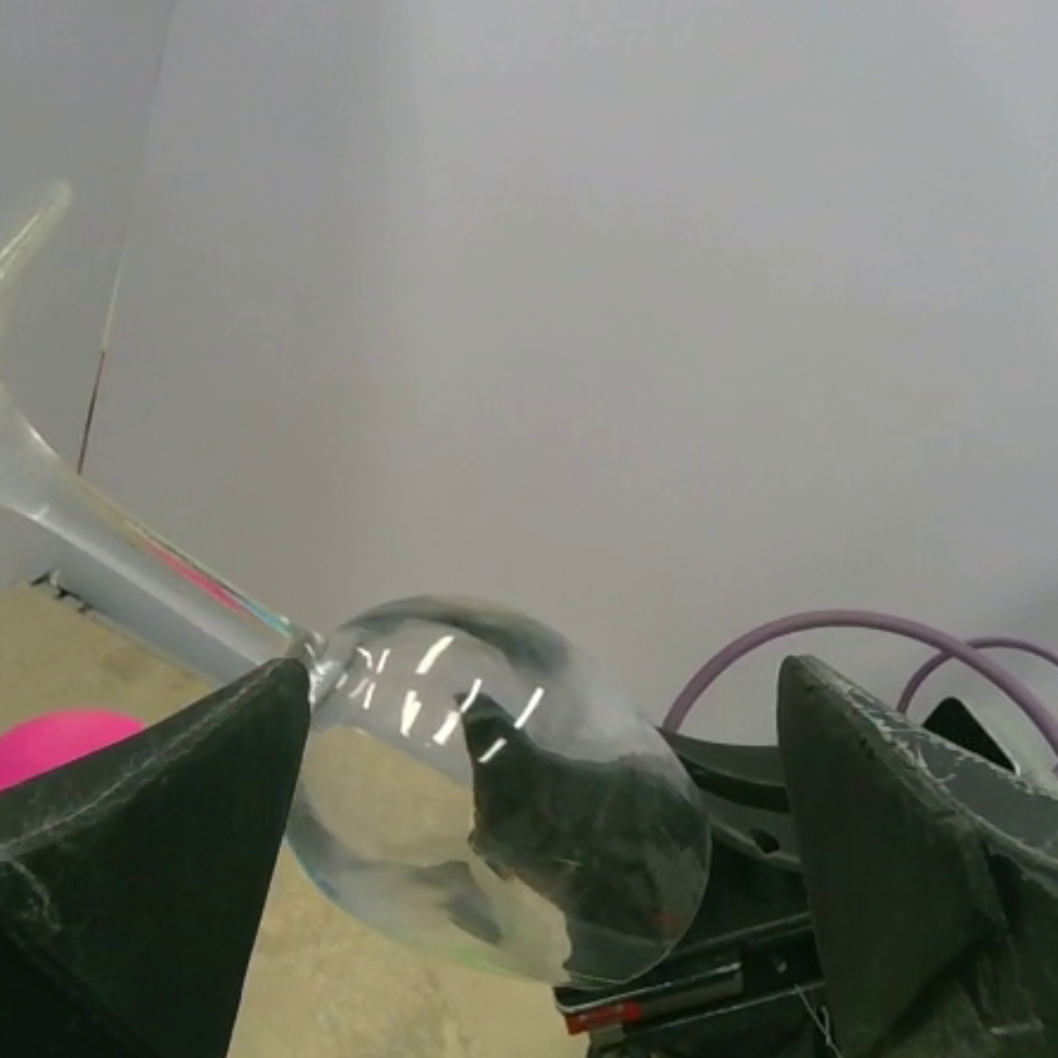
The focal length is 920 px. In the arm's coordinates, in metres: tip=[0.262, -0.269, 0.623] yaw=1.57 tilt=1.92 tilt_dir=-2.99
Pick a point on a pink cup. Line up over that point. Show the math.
Pink cup: at (41, 744)
Going straight down, the gripper lands at: (458, 843)
Offset right in the image ≈ -0.146 m
Offset up in the image ≈ 0.209 m
Image right, in the arm's axes = (cos(yaw), sin(yaw)) = (cos(1.57), sin(1.57)) = (0.001, 1.000)
Image up, in the arm's axes = (-sin(yaw), cos(yaw)) = (-1.000, 0.001)
Move = offset right * image right + offset up * image up = -0.146 * (0.001, 1.000) + 0.209 * (-1.000, 0.001) = (-0.209, -0.146) m
New position = tip + move = (0.262, -0.269) + (-0.209, -0.146) = (0.053, -0.415) m
Distance to move = sqrt((-0.209)^2 + (-0.146)^2) = 0.255 m
Lined up to begin with (within 0.02 m)? 0.255 >= 0.02, so no
